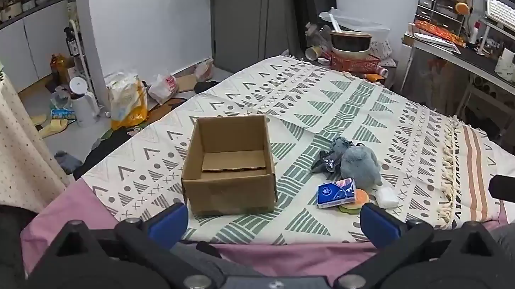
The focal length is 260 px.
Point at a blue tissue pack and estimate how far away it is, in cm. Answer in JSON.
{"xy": [331, 194], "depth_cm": 47.0}
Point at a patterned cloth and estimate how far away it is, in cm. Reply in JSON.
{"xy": [310, 104], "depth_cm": 77.1}
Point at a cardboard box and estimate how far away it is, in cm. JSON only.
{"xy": [233, 184], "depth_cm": 41.0}
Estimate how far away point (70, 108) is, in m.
1.269
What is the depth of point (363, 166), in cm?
48.5
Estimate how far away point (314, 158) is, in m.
0.595
